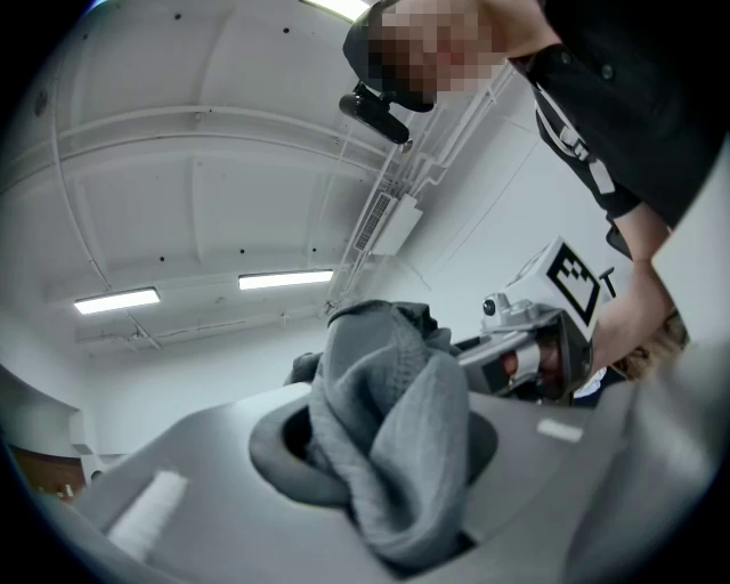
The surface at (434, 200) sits 2.31 m from the camera.
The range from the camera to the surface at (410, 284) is 2.86 m.
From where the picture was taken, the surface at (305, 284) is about 2.98 m away.
